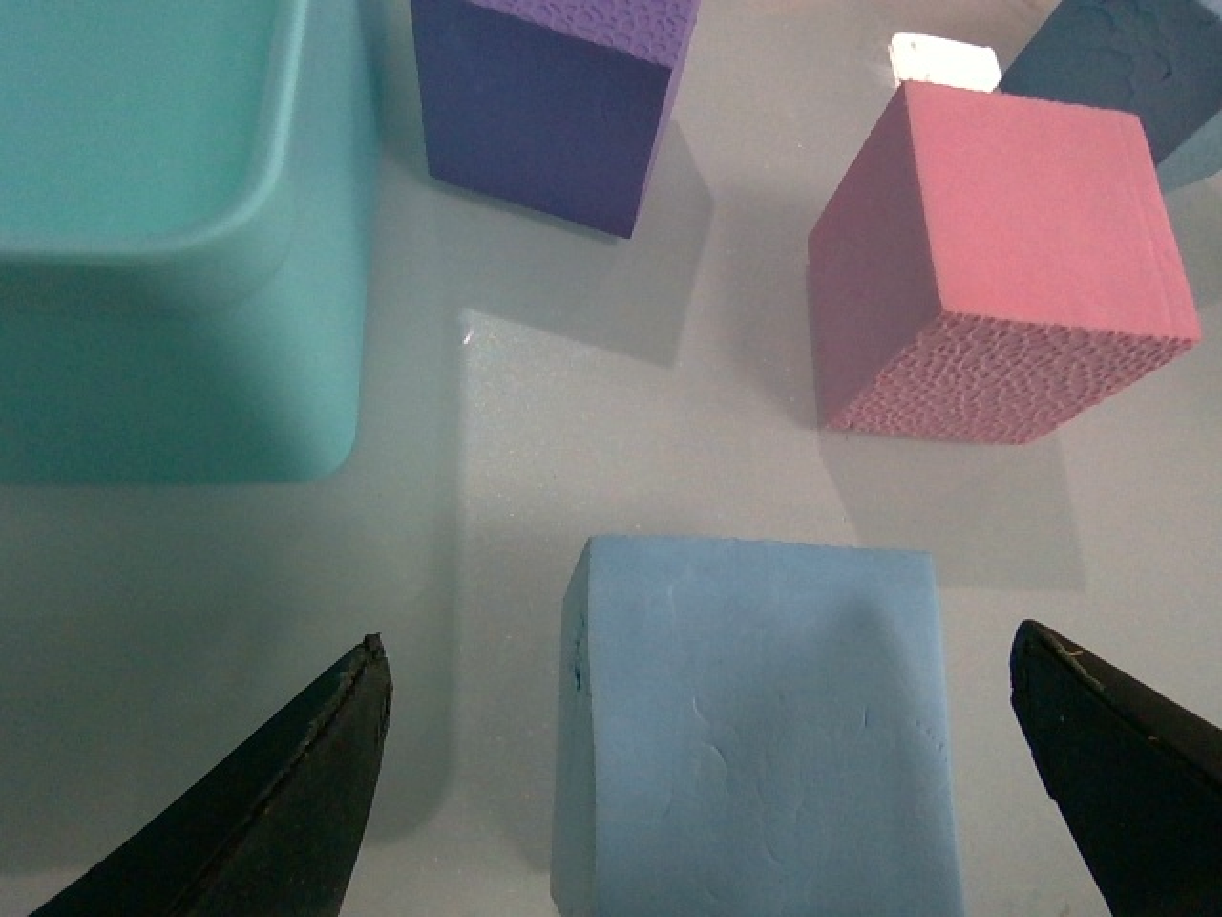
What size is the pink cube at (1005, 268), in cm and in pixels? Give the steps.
Physical span ≈ 8.5 cm
Endpoints: (1005, 96), (1005, 442)
Span in the image = 442 - 96 = 346 px
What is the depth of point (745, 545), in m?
0.123
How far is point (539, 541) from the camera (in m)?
0.187
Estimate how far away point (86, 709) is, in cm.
16.0
